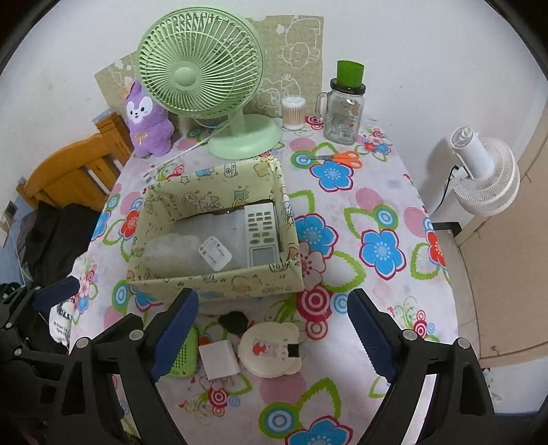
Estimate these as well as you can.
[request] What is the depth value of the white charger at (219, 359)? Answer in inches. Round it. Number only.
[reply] 8
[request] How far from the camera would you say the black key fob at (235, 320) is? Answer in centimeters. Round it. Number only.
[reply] 26
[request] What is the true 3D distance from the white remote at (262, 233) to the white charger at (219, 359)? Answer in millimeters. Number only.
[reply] 176
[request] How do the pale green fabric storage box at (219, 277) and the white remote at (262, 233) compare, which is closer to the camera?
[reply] pale green fabric storage box
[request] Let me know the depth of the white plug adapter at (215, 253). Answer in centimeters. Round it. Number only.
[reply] 24
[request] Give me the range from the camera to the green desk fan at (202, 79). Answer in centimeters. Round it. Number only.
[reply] 23
